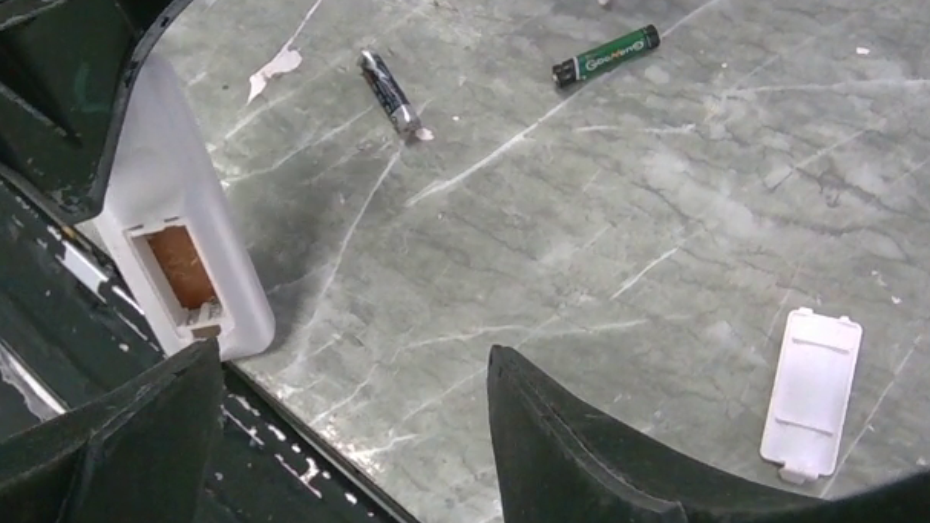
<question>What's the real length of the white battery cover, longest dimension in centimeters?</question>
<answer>close to 6.0 centimetres</answer>
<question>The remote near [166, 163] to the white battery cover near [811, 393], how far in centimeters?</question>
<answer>Around 24.4 centimetres.</answer>
